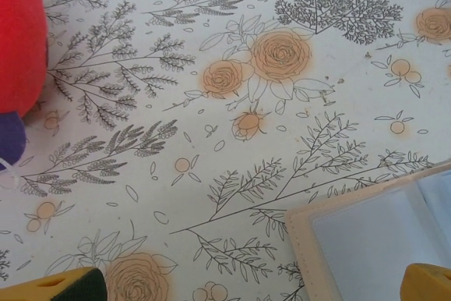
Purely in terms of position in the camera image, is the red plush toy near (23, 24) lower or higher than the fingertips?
Higher
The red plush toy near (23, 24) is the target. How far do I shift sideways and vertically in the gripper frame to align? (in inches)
Left 4.6 in, up 2.8 in
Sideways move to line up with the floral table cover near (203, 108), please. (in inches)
Left 1.2 in
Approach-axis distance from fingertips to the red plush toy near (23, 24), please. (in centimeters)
10.2 cm
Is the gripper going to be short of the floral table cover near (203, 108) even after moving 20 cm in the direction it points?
Nope
